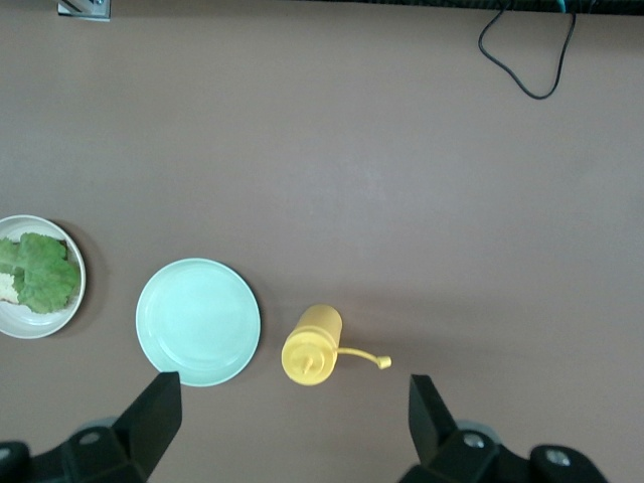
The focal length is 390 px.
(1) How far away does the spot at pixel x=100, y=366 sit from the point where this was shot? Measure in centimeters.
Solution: 63.9 centimeters
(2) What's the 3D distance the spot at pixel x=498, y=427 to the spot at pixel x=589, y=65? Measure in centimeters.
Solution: 54.5 centimeters
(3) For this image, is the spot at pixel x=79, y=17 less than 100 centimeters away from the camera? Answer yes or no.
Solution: yes
